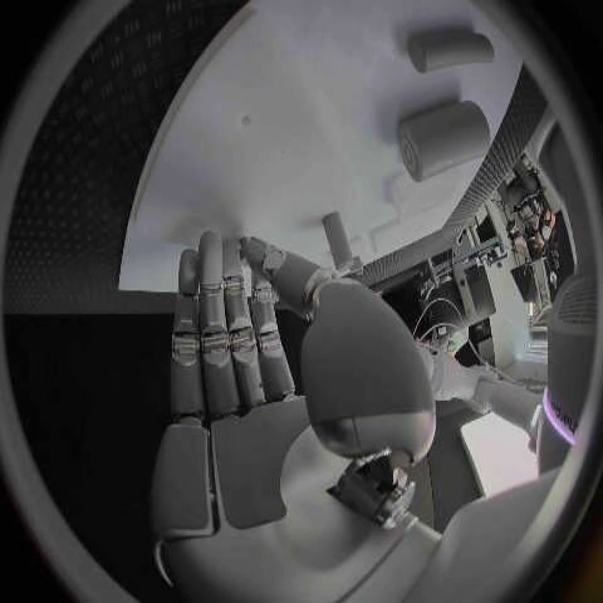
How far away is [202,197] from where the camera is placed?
0.080 metres

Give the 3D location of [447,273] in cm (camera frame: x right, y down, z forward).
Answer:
(110.5, -16.0, 93.4)

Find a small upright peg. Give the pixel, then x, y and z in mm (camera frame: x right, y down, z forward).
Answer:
(337, 238), at (32, -40, 129)

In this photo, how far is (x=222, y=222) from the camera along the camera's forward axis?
10.5 centimetres

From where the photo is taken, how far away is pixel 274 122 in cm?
6.0

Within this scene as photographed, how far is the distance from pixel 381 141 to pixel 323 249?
0.402ft

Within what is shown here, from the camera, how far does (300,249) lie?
178mm

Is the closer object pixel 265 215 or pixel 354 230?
pixel 265 215

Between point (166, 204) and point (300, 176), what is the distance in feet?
0.264

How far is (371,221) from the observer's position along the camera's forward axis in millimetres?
183

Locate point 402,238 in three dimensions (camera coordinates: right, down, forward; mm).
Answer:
(191, -90, 261)

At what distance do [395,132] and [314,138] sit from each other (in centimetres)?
5.9

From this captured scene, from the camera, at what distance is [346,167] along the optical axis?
0.324 ft

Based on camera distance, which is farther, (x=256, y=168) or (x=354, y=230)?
(x=354, y=230)

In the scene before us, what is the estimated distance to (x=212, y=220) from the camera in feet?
0.323

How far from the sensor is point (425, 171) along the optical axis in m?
0.072

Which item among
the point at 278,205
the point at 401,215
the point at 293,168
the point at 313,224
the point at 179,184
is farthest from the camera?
the point at 401,215

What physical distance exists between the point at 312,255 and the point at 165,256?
15.9 centimetres
